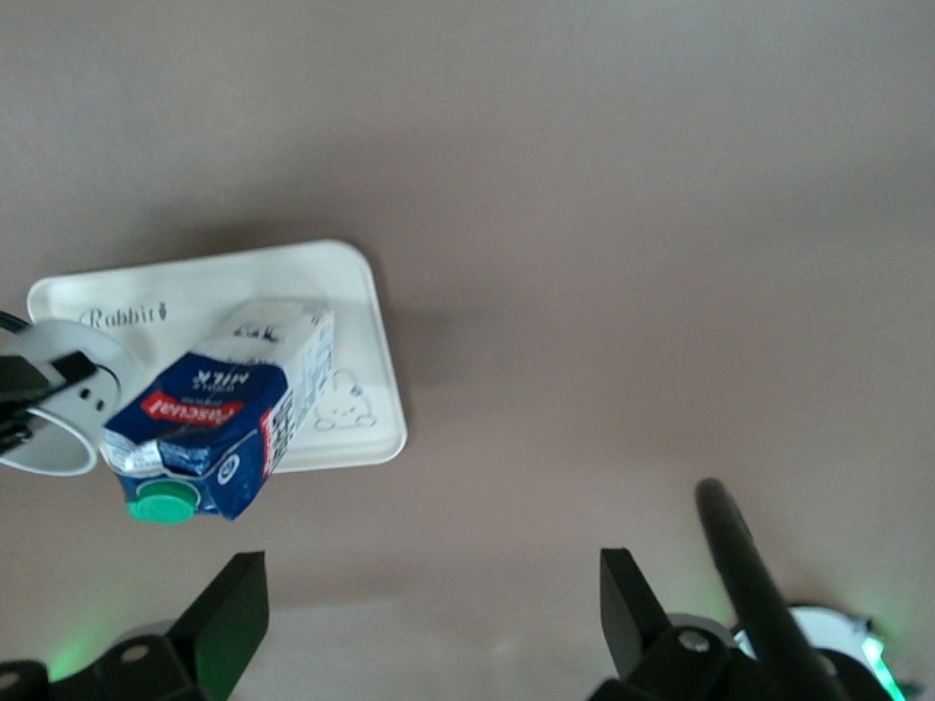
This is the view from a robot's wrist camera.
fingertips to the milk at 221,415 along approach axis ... 15.8 cm
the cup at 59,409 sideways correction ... left by 24.8 cm
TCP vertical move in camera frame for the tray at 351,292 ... up
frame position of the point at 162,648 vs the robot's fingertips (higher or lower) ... lower
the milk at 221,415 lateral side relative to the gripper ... left
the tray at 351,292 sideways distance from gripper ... left by 8.7 cm
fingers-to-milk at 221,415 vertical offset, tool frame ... up by 0.6 cm
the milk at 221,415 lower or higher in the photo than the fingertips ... higher
